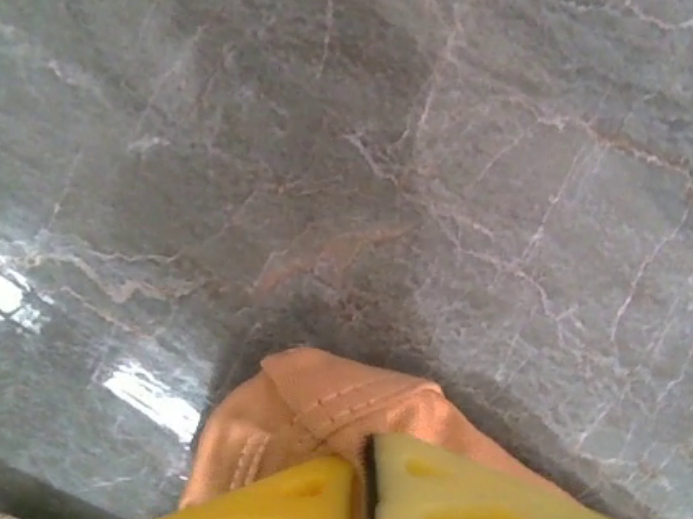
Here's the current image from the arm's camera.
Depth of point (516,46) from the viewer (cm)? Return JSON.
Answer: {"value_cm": 9.8}
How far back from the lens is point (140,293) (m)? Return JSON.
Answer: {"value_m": 0.105}
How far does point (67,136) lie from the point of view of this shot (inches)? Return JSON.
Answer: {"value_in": 3.8}
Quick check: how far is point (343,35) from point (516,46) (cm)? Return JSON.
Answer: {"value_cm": 2.7}
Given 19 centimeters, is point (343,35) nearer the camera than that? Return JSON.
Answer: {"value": true}
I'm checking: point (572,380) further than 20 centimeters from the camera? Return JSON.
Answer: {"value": false}
